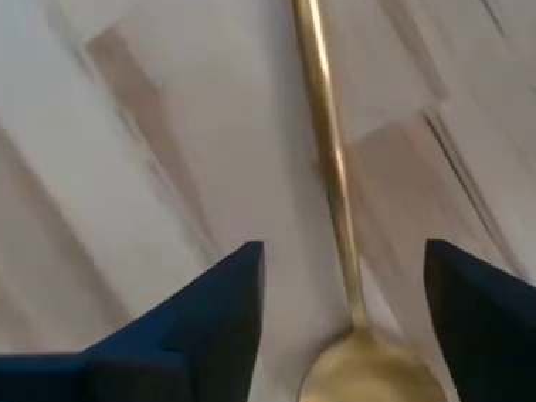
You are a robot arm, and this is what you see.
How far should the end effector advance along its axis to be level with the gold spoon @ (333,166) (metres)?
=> 0.038
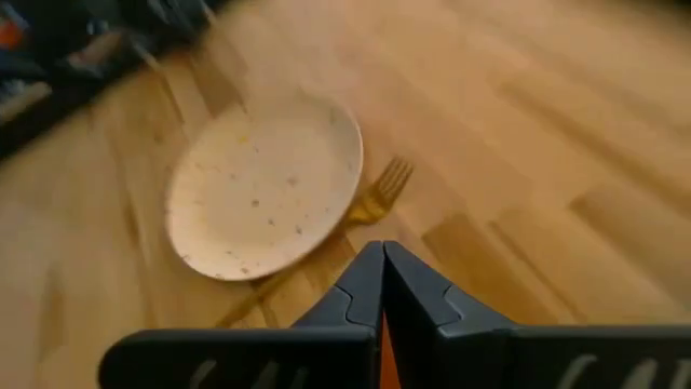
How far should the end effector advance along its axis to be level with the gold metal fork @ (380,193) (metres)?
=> 0.182
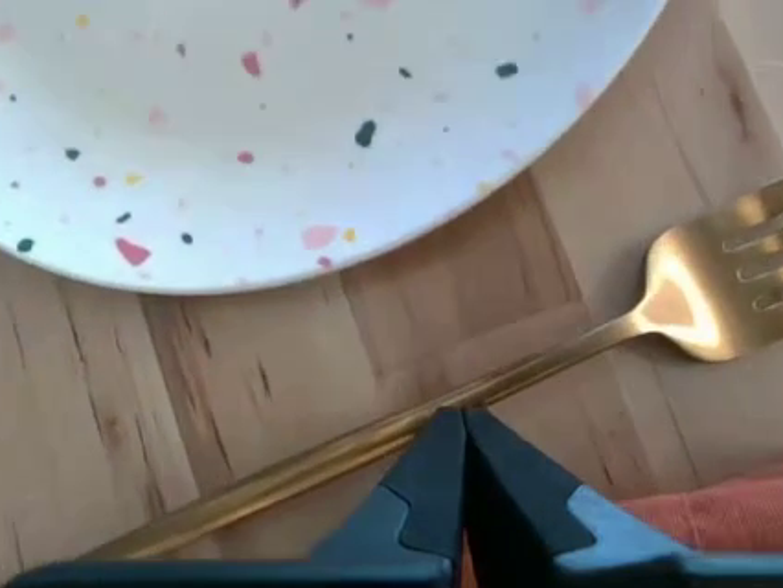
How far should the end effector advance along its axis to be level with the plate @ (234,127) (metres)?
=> 0.040
